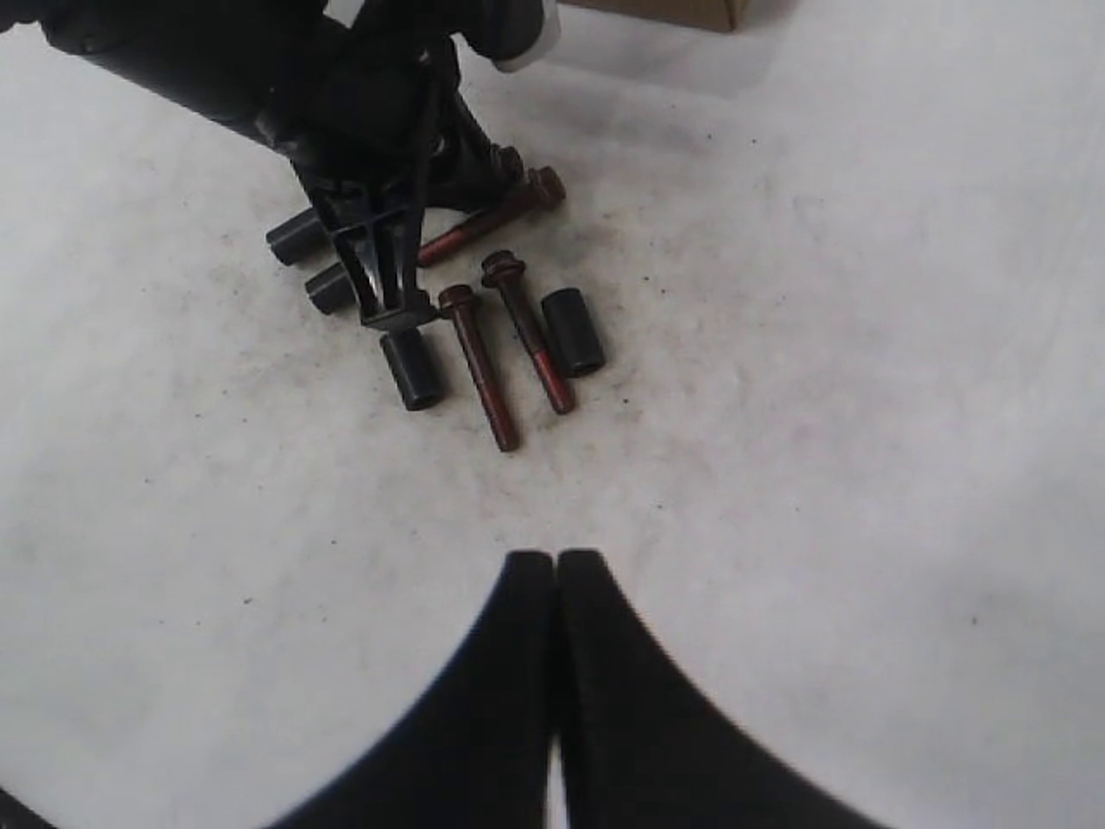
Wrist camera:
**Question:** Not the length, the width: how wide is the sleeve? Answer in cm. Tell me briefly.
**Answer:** About 1.8 cm across.

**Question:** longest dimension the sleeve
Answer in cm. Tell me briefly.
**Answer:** It measures roughly 3.7 cm.

